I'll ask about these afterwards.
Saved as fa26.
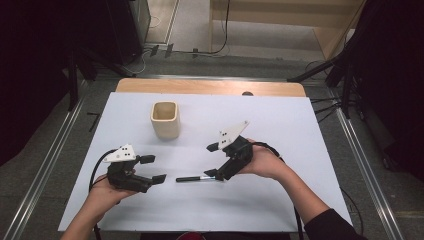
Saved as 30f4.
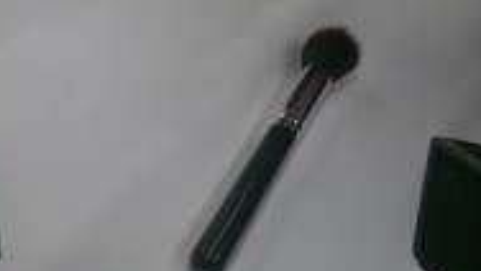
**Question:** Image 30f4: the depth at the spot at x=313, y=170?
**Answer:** 9.3 in

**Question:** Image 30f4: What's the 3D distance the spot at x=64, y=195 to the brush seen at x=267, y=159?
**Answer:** 3.1 in

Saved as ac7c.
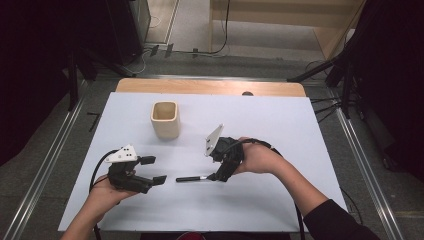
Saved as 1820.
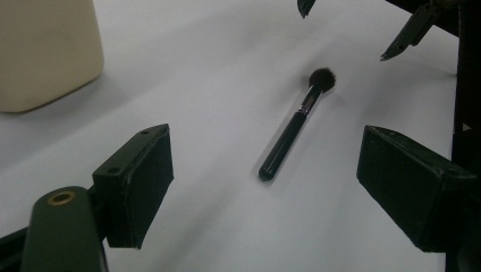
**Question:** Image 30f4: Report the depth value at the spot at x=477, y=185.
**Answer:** 3.7 in

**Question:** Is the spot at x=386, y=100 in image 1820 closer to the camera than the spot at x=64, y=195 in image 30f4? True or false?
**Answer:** false

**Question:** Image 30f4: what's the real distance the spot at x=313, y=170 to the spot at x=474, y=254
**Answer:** 5.6 in

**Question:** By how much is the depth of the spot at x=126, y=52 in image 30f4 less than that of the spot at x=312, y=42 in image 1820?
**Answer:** 3.1 in

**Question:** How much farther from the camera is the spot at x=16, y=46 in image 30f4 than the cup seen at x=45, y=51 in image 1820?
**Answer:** 2.9 in

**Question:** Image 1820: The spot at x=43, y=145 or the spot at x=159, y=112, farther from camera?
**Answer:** the spot at x=159, y=112

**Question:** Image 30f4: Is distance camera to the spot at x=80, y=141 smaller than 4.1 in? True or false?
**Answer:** false

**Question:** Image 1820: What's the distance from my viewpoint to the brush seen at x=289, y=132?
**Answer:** 8.0 in

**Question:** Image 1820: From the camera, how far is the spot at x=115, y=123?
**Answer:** 7.1 in

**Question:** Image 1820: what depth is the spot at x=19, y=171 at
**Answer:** 5.7 in

